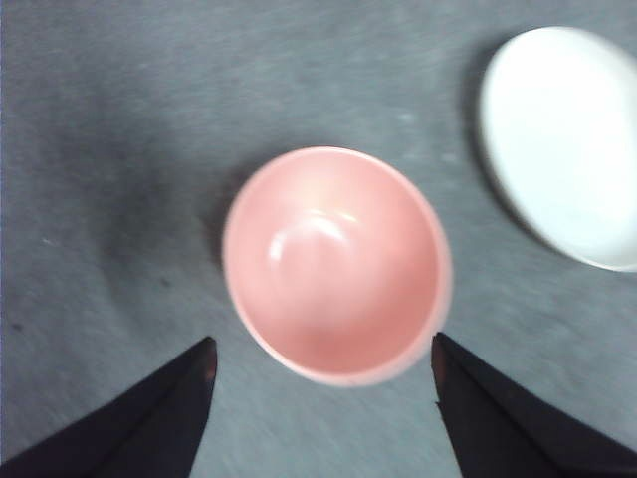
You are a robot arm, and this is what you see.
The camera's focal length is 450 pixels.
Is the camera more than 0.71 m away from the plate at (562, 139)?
No
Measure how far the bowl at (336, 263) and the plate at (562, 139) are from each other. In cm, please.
Approx. 23.1 cm
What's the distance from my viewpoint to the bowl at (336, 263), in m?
Approx. 0.285 m
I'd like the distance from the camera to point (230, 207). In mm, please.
Approx. 279 mm
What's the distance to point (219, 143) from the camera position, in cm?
Approx. 28.5 cm
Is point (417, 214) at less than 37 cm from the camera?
Yes
